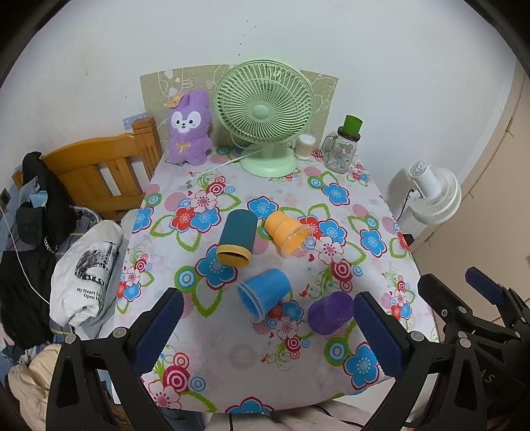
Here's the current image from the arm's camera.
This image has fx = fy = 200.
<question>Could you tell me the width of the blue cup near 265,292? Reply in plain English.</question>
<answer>Approximately 2.3 in.</answer>
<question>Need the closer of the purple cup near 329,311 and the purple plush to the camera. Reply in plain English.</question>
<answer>Looks like the purple cup.</answer>
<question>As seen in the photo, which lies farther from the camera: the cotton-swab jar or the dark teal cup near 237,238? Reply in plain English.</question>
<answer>The cotton-swab jar is farther.</answer>
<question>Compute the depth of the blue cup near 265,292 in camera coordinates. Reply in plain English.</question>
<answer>I'd estimate 12.1 in.</answer>
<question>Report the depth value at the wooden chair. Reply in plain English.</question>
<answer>Roughly 23.4 in from the viewpoint.</answer>
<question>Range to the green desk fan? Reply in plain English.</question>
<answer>It's 14.7 in away.</answer>
